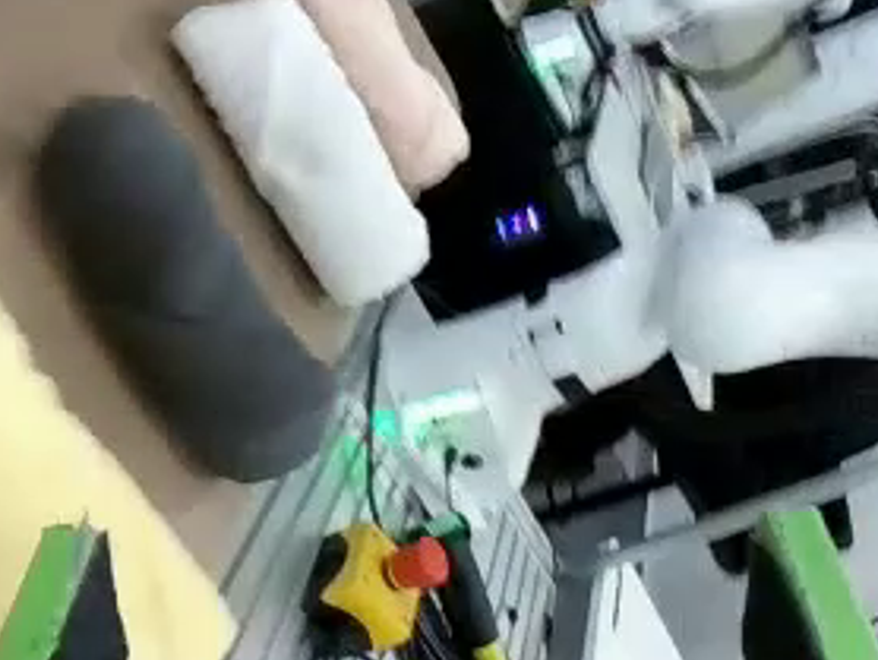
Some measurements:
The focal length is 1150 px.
(1) The dark grey towel located at <172, 279> less wide than 4 cm? Write 1 for yes and 0 for no.
Solution: 0
(2) Hey, which is nearer the camera, the white towel located at <301, 127> or the dark grey towel located at <172, 279>?
Solution: the dark grey towel
(3) What distance separates the dark grey towel located at <172, 279> from the pale pink towel located at <374, 33> in cm?
Solution: 39.0 cm
(4) Length of the dark grey towel located at <172, 279> (longest side) in cm?
Solution: 21.0 cm
